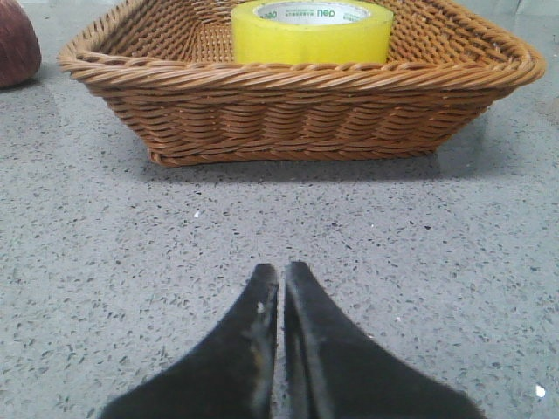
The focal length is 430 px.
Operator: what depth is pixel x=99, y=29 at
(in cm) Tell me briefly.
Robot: About 24.8 cm.
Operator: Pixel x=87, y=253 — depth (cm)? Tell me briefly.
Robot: It's 19.1 cm away.
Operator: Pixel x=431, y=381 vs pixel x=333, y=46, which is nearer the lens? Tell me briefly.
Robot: The nearer one is pixel x=431, y=381.
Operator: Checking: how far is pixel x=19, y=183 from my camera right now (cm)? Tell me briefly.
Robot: I'd say 23.5 cm.
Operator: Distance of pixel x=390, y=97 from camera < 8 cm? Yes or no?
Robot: no
